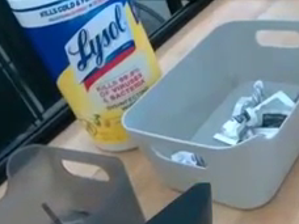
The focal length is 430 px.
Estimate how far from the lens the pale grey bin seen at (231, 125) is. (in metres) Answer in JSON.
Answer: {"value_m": 0.402}
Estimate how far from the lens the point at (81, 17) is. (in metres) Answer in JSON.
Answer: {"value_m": 0.409}
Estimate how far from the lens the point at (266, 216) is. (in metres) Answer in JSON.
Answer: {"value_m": 0.340}
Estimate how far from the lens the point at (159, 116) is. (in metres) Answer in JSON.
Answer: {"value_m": 0.423}
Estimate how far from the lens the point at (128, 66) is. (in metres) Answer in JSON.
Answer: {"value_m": 0.447}
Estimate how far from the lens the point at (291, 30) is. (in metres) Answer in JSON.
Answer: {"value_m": 0.433}
